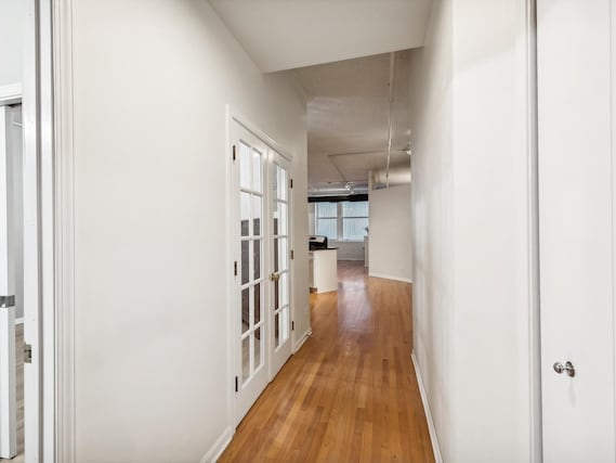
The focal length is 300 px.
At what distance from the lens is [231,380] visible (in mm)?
1921

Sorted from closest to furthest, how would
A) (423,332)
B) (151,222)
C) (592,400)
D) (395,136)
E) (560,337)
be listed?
(592,400) → (560,337) → (151,222) → (423,332) → (395,136)

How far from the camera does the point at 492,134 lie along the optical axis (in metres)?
1.24

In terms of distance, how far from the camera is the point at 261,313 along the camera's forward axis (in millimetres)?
2449

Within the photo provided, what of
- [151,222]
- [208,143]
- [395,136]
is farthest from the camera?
[395,136]

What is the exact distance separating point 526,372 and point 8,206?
273 centimetres

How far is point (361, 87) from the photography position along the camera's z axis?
3.55 meters

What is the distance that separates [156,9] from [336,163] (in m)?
6.32

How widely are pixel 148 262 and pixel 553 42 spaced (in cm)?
172

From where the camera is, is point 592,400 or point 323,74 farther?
point 323,74

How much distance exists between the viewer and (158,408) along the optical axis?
1.30m

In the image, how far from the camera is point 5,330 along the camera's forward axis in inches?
65.6

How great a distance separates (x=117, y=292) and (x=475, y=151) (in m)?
1.54

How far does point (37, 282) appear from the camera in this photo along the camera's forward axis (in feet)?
2.95

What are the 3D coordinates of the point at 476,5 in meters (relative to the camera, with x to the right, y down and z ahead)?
(0.71, -0.95, 1.26)

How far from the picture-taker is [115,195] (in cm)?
110

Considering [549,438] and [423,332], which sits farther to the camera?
[423,332]

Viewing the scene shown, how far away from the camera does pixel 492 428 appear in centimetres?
125

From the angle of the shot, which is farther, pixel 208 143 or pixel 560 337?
pixel 208 143

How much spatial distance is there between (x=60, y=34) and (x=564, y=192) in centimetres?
168

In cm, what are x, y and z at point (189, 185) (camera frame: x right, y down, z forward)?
(-62, -24, 154)

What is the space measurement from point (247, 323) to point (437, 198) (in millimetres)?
1592

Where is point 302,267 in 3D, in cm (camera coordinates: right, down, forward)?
(-7, 42, 351)
